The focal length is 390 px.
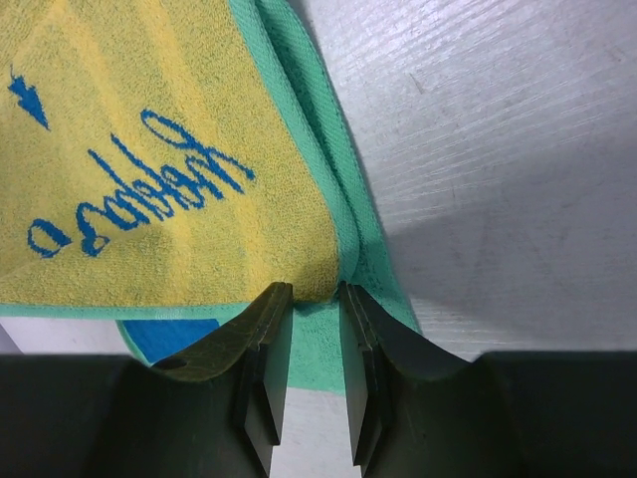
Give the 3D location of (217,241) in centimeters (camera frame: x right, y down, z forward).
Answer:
(-4.6, 0.2, 18.2)

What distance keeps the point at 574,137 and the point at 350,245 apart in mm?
75

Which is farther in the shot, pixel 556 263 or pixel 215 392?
pixel 556 263

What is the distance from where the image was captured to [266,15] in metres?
0.122

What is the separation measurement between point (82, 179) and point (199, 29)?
13.4cm

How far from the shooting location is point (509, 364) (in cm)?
3.2

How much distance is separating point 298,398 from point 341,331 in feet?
0.284

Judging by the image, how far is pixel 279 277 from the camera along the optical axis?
16.8 centimetres

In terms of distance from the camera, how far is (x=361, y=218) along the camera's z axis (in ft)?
0.454

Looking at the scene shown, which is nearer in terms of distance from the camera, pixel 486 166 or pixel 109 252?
pixel 486 166

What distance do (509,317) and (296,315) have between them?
89mm

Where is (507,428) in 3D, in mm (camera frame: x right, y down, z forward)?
(15, 15, 30)

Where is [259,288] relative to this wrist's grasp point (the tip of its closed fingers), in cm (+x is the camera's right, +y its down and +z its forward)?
(-2.3, 0.4, 2.7)

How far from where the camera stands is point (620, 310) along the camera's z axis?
4.23 inches

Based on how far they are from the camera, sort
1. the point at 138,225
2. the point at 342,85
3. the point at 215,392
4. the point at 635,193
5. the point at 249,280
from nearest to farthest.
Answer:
the point at 215,392 < the point at 635,193 < the point at 342,85 < the point at 249,280 < the point at 138,225

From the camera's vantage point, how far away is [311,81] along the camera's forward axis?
0.125 meters

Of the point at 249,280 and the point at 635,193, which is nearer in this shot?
the point at 635,193

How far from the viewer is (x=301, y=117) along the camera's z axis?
0.130 metres

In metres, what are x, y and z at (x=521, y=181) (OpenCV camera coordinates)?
(0.056, -0.015, 0.106)

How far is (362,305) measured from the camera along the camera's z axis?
0.113 meters

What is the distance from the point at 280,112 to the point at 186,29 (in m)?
0.045

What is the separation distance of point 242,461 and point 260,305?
0.049 meters

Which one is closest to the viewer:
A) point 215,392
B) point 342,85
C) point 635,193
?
point 215,392

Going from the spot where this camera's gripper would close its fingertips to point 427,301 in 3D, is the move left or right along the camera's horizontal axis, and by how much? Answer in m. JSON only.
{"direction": "right", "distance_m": 0.043}

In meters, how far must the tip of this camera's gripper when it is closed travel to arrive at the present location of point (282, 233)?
0.024

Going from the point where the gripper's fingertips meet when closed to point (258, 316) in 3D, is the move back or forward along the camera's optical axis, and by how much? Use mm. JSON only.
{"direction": "back", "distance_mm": 45}

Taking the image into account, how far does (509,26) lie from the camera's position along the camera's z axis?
9.2 centimetres
